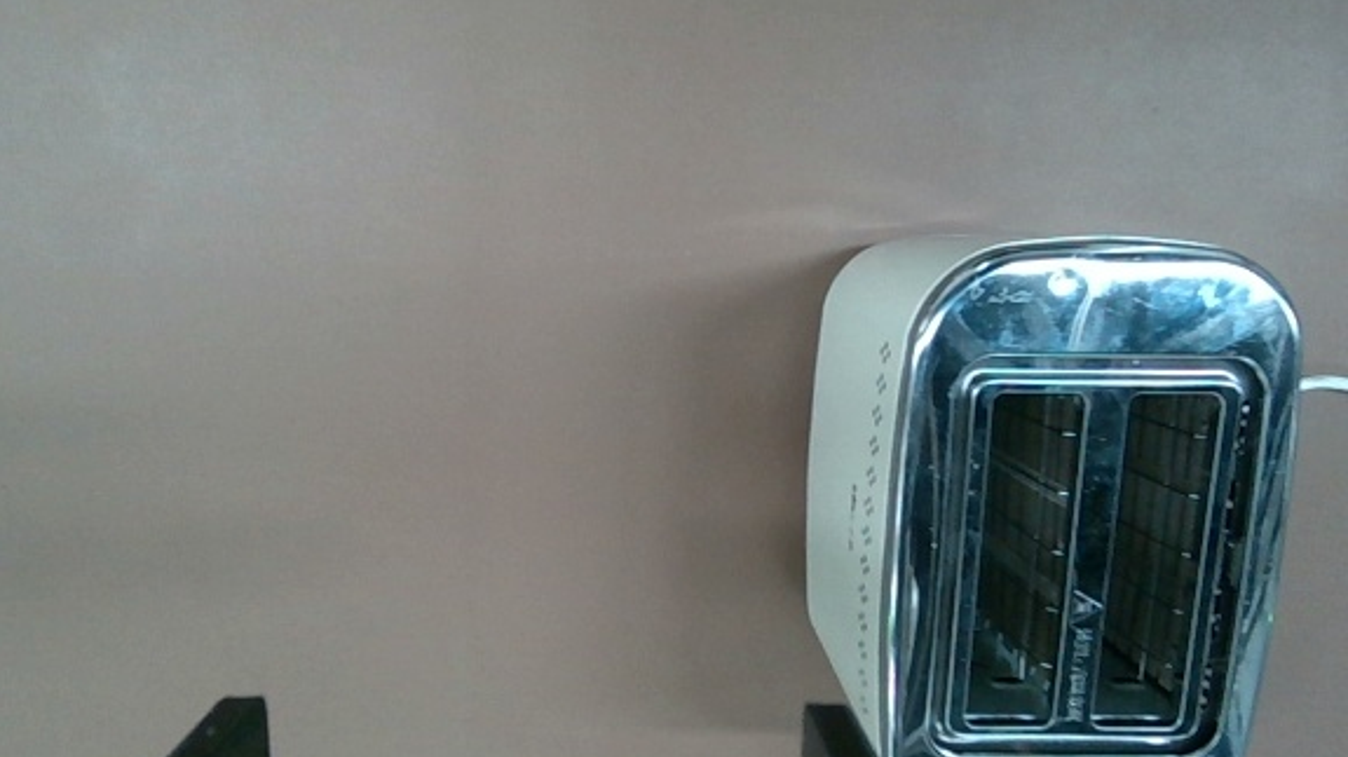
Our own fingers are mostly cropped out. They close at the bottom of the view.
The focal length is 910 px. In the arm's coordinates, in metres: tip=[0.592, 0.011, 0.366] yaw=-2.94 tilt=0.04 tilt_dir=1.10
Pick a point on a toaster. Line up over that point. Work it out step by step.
Toaster: at (1067, 530)
Going straight down, the gripper lands at: (596, 401)
Gap right in the image: about 0.188 m
Gap up in the image: about -0.025 m
Image right, in the arm's axes = (cos(yaw), sin(yaw)) = (cos(-2.94), sin(-2.94)) = (-0.980, -0.200)
Image up, in the arm's axes = (-sin(yaw), cos(yaw)) = (0.200, -0.980)
Move = gap right * image right + gap up * image up = 0.188 * (-0.980, -0.200) + (-0.025) * (0.200, -0.980) = (-0.189, -0.013) m
New position = tip + move = (0.592, 0.011) + (-0.189, -0.013) = (0.403, -0.002) m
Length of the move = sqrt((-0.189)^2 + (-0.013)^2) = 0.189 m
Already lined up (within 0.02 m)? 0.189 >= 0.02, so no
